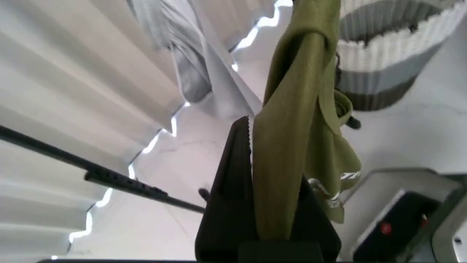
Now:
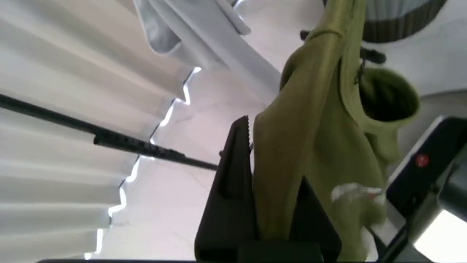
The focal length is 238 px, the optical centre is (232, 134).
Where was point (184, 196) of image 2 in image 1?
[156, 229]
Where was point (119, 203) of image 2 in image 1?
[83, 229]
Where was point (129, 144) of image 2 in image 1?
[118, 181]
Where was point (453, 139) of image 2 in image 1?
[412, 212]
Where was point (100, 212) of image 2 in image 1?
[60, 236]
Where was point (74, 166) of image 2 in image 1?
[45, 184]
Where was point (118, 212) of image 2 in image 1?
[80, 239]
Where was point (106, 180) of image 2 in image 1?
[76, 202]
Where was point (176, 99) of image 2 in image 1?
[163, 129]
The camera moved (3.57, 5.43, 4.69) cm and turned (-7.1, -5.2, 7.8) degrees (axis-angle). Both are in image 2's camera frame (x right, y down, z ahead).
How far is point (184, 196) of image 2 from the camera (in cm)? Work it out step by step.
Match in image 1: (156, 229)
Lens distortion: small
Corrected for the turn = (156, 229) rotated by (7.1, 5.2, -7.8) degrees = (192, 202)
Disparity in x = 192 − 184 = 8 px, too small to triangulate
Depth by eye ≈ 131.7 cm
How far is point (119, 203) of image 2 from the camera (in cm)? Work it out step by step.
Match in image 1: (83, 229)
Lens distortion: small
Corrected for the turn = (83, 229) rotated by (7.1, 5.2, -7.8) degrees = (128, 209)
Disparity in x = 128 − 119 = 9 px, too small to triangulate
Depth by eye ≈ 154.3 cm
